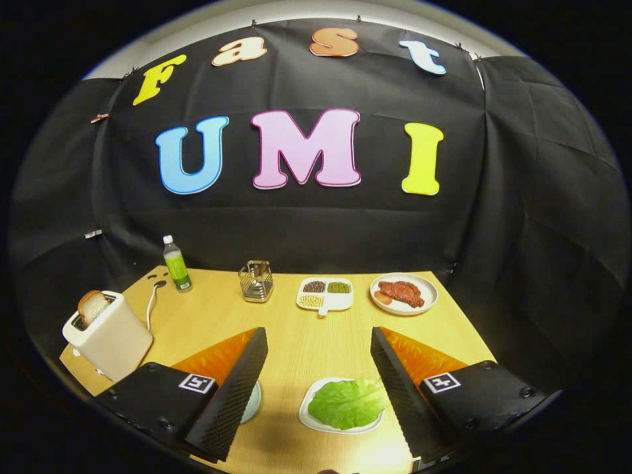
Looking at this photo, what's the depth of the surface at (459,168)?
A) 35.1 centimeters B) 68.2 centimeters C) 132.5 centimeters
B

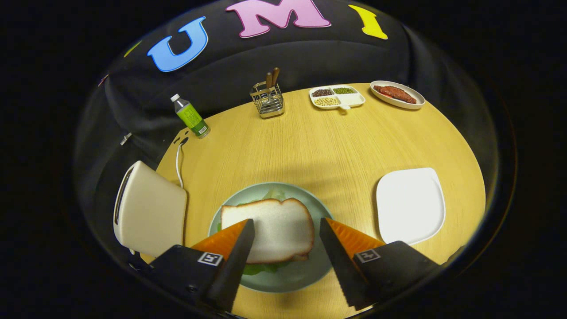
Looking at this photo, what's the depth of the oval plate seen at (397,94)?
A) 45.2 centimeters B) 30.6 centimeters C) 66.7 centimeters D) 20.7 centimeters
B

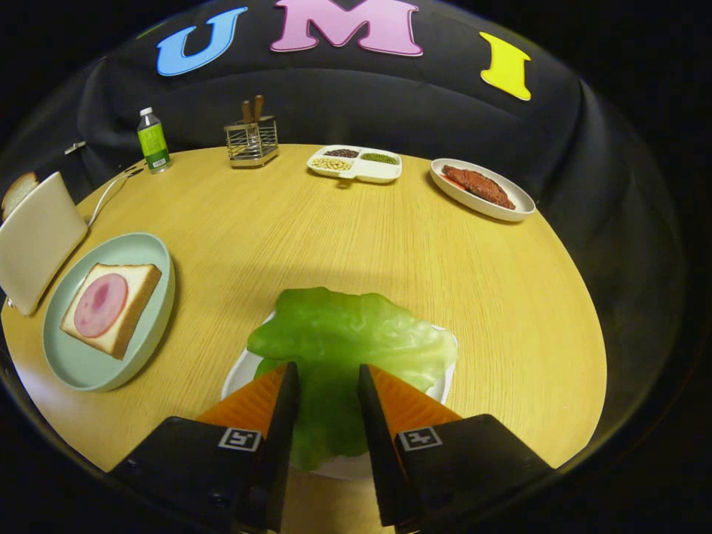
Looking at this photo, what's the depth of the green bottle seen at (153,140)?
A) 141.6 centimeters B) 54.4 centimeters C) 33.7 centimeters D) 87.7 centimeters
C

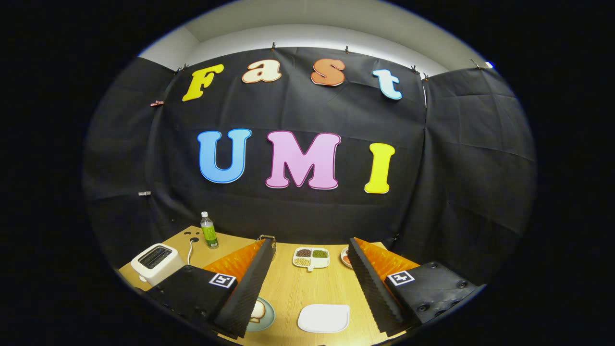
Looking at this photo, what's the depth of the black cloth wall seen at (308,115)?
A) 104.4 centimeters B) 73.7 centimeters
B

